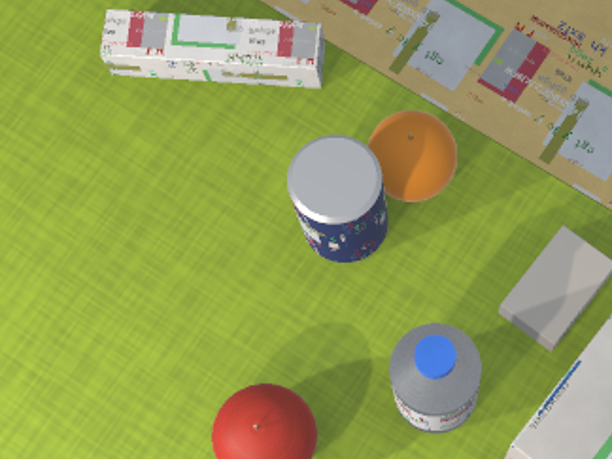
* **depth to the can near (339, 197):** 86.9 centimeters.
* **depth reading for the box near (556, 288):** 90.9 centimeters.
* **the spot at pixel (263, 108) minus the spot at pixel (299, 170) depth:** 14.3 centimeters.
* **the spot at pixel (454, 101) to the spot at pixel (539, 314) depth separation:** 85.4 centimeters.
